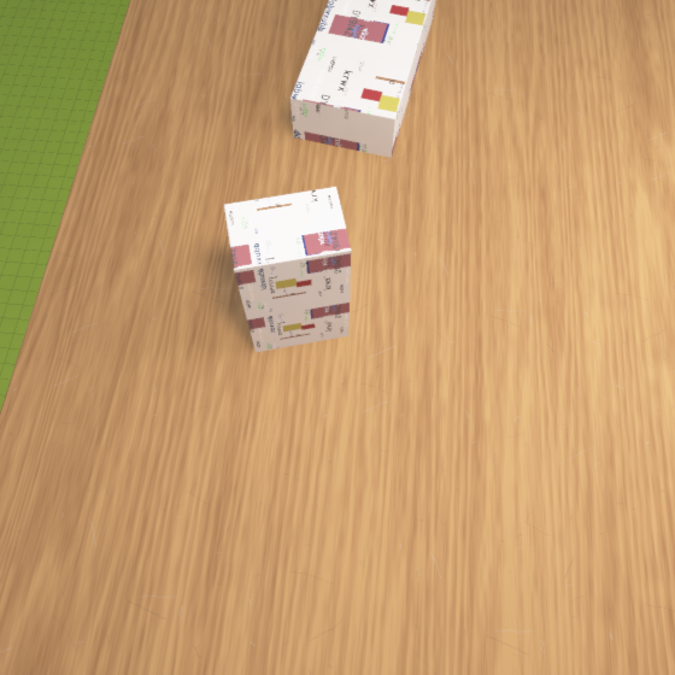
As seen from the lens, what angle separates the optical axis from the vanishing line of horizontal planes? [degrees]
64°.

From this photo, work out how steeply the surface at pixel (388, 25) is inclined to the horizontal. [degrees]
0°.

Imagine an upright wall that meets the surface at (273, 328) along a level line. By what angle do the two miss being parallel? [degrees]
0°.

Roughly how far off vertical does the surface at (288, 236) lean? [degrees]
90°.

